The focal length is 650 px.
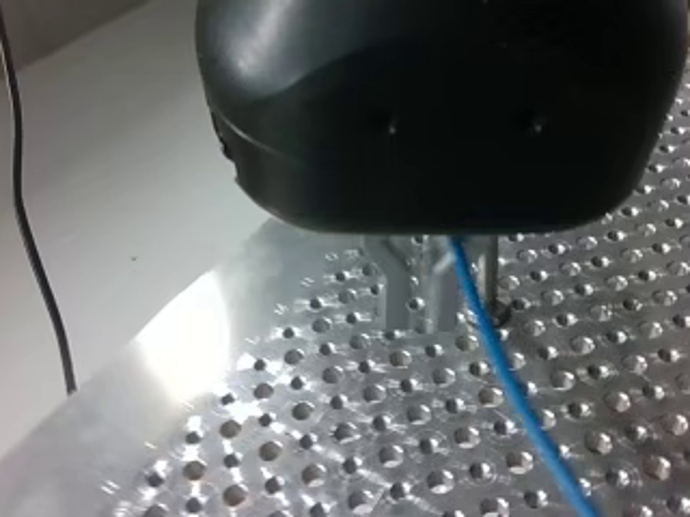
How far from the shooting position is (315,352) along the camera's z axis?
0.27m

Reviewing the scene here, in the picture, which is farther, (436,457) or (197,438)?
(197,438)

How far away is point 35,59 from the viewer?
2423 mm

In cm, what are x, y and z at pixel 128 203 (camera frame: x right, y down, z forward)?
(-52.6, -13.3, 162.2)

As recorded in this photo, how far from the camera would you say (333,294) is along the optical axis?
0.977ft

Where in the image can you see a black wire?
(29, 238)

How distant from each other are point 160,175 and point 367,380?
1.54 m

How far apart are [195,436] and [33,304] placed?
1273mm

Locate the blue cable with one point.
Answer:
(518, 388)

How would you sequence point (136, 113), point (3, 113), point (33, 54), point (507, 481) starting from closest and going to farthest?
point (507, 481)
point (136, 113)
point (3, 113)
point (33, 54)

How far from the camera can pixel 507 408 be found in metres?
0.24

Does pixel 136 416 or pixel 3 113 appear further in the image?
pixel 3 113

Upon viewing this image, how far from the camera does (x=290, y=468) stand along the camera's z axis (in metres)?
0.23

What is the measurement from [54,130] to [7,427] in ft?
3.62

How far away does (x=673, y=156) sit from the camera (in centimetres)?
34.0

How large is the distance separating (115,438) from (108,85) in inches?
83.20

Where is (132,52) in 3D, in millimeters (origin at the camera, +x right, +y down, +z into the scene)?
(-736, -714, 2336)

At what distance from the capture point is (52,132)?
197.3 centimetres

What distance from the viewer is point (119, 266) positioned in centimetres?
143.7
